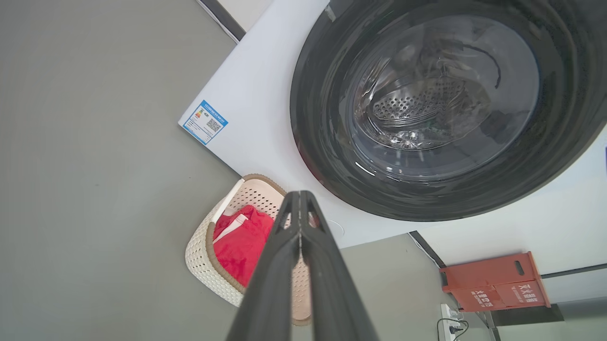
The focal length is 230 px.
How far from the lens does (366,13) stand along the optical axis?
1.157ft

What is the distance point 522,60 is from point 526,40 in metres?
0.033

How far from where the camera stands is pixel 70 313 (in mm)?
353

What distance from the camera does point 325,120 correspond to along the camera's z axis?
49.4cm

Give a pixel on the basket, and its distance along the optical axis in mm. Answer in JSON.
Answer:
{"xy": [204, 255], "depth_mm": 453}

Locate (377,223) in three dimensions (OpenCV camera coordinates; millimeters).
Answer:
(218, 126, 673)

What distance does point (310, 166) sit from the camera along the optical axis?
1.863ft

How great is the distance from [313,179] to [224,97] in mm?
294

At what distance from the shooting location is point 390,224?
0.663m

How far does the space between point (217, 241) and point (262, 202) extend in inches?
5.48

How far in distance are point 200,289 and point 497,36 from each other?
72.1 centimetres

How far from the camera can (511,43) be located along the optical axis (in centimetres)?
33.6

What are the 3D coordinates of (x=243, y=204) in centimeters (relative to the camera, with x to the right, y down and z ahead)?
(-14.9, 6.2, 59.6)

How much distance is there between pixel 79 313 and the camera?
1.181 ft

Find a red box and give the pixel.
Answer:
[493, 282]

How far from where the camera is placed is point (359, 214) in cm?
66.7
